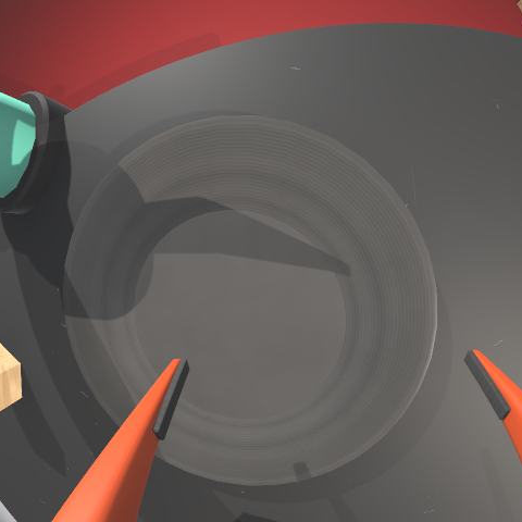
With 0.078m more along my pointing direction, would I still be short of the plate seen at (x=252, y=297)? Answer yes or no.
No
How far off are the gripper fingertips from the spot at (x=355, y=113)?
4.9in
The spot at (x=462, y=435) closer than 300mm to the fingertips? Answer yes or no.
Yes
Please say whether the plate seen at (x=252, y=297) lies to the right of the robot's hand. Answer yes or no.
No
